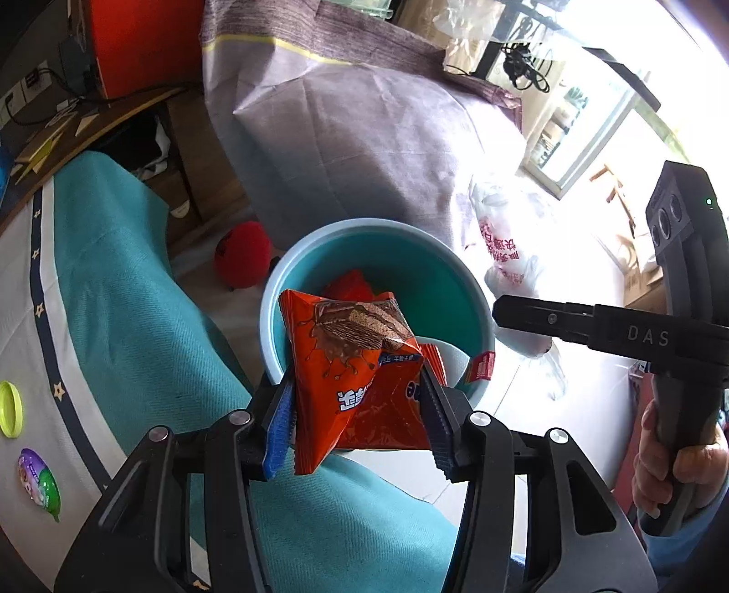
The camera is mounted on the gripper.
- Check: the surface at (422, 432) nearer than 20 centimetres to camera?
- yes
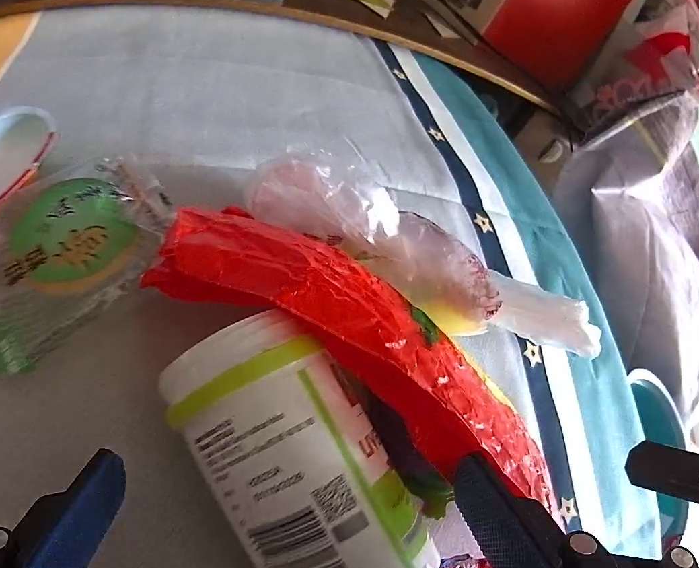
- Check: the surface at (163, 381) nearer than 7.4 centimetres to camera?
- no
